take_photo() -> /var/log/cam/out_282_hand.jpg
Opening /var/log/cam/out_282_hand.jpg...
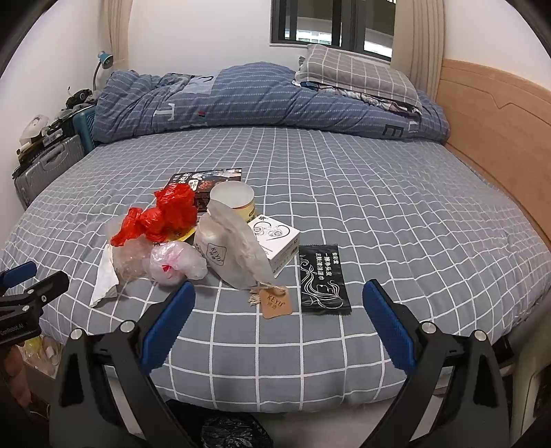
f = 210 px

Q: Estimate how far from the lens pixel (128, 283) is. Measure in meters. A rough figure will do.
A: 0.24 m
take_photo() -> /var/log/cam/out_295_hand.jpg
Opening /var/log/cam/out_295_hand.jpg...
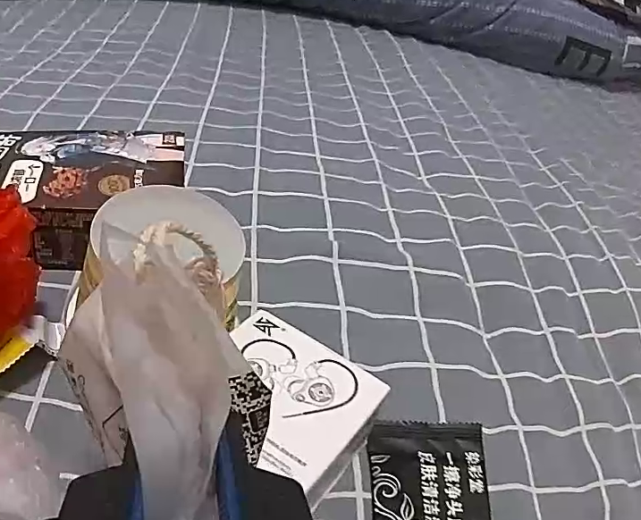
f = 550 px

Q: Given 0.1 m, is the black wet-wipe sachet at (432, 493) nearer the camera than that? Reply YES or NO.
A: NO
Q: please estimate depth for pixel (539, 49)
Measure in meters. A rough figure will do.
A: 0.86 m
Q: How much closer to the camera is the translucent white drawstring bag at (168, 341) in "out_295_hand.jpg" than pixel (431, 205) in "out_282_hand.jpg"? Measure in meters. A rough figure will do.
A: 0.32 m
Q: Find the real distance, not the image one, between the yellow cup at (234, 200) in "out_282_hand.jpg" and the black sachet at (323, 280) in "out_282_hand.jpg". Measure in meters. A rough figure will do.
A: 0.16 m
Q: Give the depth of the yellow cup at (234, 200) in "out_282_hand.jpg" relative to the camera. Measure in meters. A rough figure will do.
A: 0.29 m
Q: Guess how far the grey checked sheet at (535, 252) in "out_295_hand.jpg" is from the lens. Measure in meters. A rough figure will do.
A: 0.41 m
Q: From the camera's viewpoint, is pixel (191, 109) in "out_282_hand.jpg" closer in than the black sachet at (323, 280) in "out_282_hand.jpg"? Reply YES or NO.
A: NO
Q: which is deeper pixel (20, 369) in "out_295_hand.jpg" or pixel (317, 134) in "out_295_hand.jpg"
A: pixel (317, 134) in "out_295_hand.jpg"
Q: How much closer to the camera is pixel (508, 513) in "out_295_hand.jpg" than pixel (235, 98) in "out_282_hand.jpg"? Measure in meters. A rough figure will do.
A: 0.55 m
